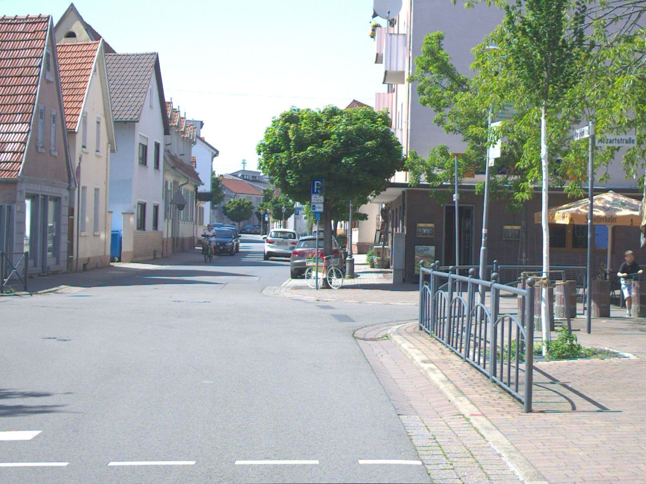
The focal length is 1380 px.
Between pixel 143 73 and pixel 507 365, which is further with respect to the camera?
pixel 143 73

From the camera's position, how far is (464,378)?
1345 cm

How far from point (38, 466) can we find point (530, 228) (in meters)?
32.7

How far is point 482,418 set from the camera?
10645 millimetres

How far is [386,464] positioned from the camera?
8574 mm

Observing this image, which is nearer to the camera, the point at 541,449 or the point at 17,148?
the point at 541,449

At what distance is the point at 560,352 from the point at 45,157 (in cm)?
2636

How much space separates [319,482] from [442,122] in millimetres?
32894

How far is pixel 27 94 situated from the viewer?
129ft

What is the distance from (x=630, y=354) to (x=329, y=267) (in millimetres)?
23460

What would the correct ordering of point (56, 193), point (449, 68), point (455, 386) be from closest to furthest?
point (455, 386) < point (449, 68) < point (56, 193)

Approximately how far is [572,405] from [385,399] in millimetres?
1697

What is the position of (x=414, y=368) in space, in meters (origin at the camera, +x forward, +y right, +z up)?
(15.55, 1.02, -1.42)

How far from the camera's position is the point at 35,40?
133 feet

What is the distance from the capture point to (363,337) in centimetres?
2051

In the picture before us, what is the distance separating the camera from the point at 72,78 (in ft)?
138

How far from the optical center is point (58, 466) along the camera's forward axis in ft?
28.0

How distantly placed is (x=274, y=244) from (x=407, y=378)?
176ft

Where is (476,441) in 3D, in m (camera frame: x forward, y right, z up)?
(9.63, 1.07, -1.38)

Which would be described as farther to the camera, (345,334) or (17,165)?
(17,165)

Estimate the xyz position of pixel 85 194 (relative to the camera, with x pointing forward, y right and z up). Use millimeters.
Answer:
(44859, -7678, 1532)

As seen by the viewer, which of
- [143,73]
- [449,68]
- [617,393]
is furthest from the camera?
[143,73]

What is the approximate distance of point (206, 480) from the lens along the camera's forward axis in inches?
318
